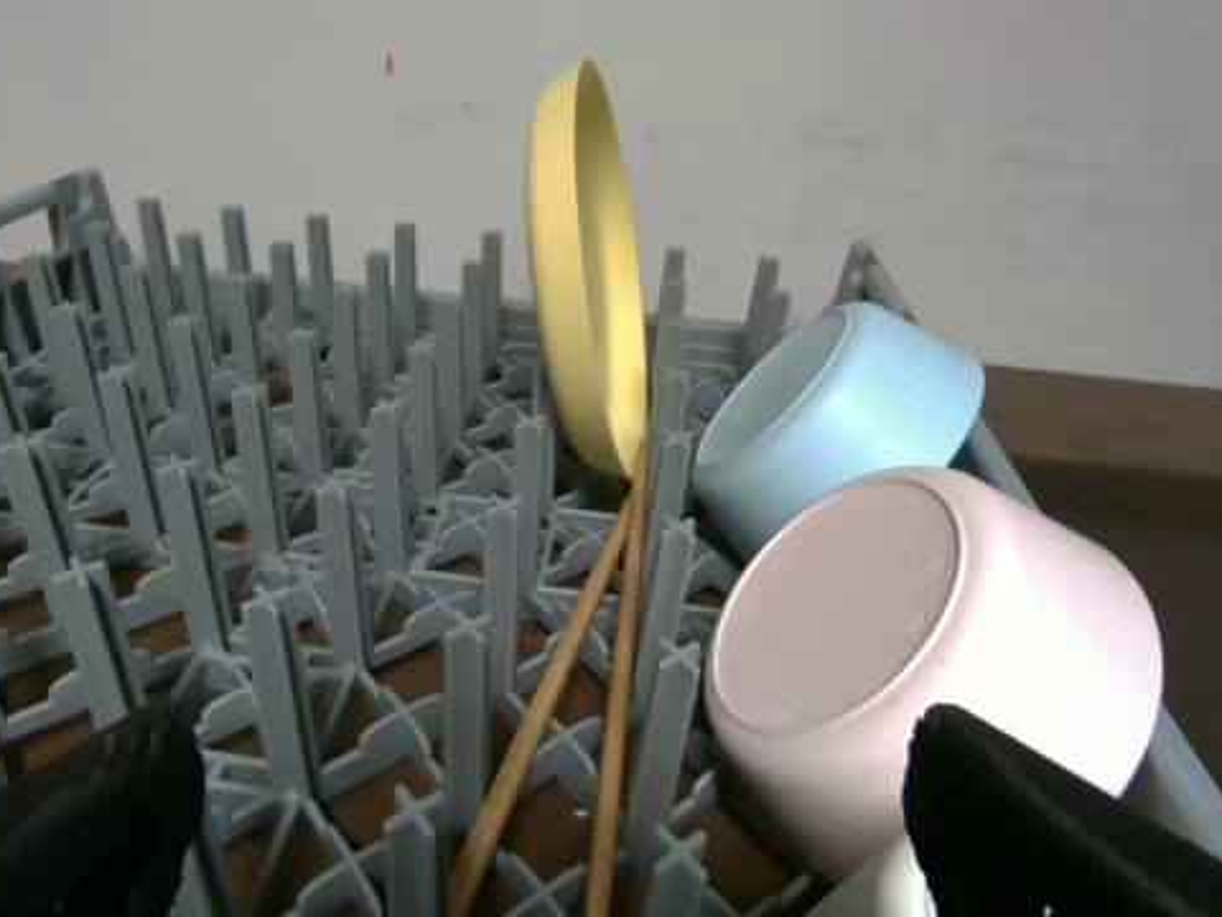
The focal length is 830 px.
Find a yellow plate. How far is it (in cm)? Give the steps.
Position in the image: (591, 398)
Opposite edges: (563, 72), (607, 469)
Apparent size = sqrt((607 - 563)^2 + (469 - 72)^2) = 399 px
Real size: about 15.8 cm
Distance from the camera = focal length * real size / apparent size = 830 * 15.8 / 399 = 32.9 cm
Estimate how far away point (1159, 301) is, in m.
0.55
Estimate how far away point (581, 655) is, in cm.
30.4
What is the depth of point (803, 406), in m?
0.28
